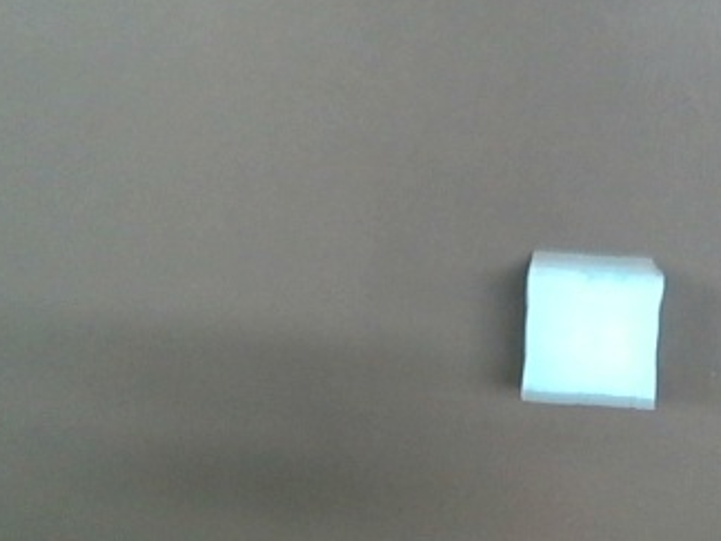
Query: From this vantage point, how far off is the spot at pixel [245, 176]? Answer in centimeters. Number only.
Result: 47.6
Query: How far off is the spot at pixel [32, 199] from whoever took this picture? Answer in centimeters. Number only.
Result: 50.8
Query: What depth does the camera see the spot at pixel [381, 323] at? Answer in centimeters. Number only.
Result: 47.0
